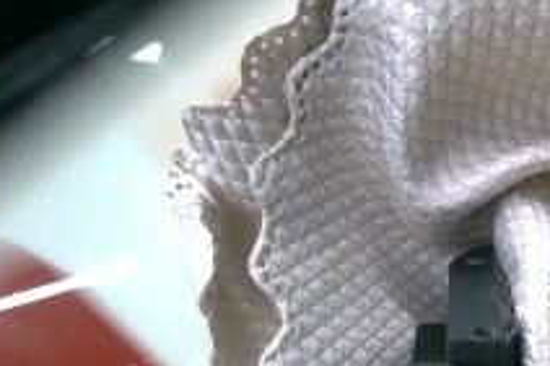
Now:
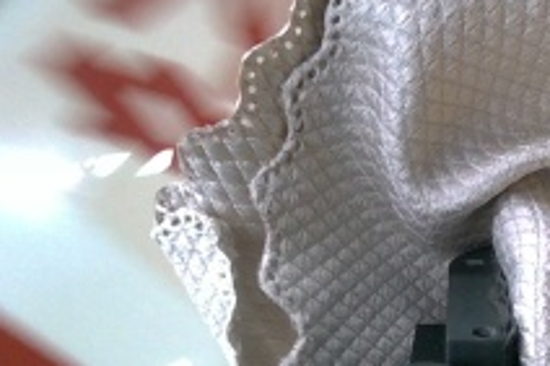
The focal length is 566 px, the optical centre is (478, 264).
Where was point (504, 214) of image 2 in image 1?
moved
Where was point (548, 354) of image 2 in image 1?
moved
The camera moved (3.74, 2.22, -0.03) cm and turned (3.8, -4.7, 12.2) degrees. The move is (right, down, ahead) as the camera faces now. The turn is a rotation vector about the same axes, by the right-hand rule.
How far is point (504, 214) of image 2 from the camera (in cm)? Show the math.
In image 1: it moved, so can't triangulate
Estimated depth: about 9.1 cm
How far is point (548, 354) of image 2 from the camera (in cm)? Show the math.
In image 1: it moved, so can't triangulate
Estimated depth: about 7.9 cm
